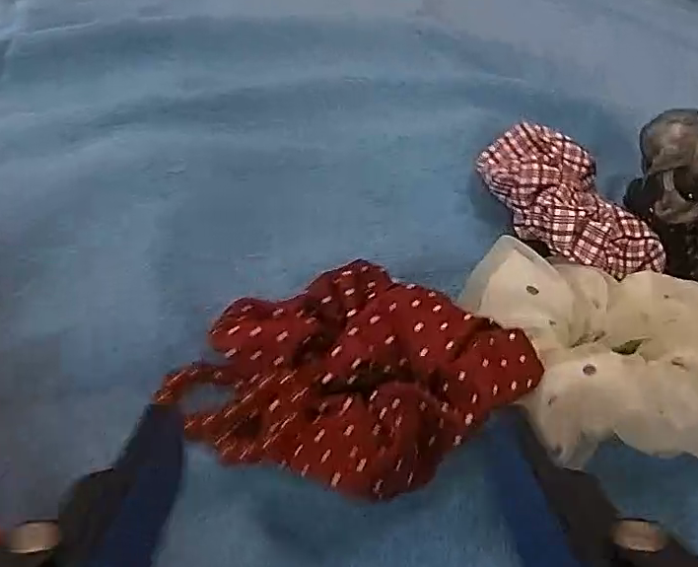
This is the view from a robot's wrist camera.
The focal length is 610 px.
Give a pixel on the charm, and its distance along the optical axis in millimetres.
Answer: No charm visible
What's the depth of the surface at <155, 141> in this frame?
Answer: ~273mm
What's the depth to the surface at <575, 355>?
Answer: ~174mm
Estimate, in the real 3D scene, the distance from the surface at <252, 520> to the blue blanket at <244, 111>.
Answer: ~206mm
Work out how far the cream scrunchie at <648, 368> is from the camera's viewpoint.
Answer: ~167mm
